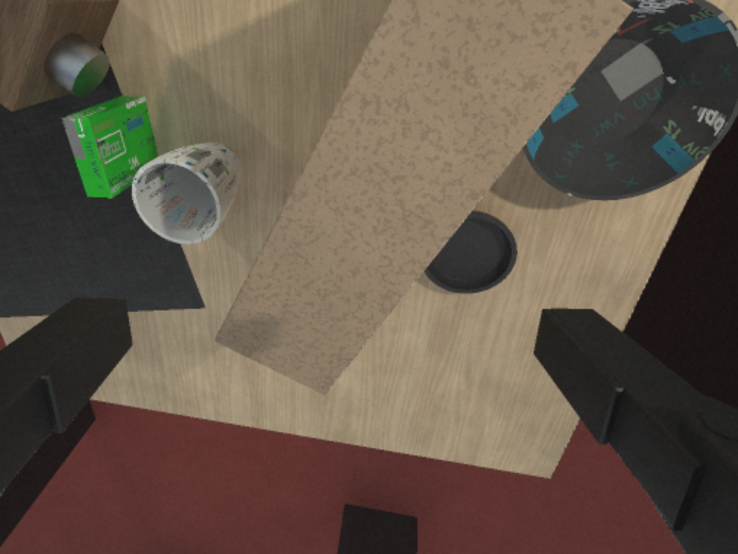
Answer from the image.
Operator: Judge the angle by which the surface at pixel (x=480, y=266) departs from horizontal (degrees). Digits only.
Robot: 0
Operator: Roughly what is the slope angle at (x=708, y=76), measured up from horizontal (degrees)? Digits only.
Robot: 57
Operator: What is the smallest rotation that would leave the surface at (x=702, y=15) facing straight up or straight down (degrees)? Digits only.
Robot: 68
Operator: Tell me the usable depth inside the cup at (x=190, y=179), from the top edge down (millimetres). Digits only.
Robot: 61
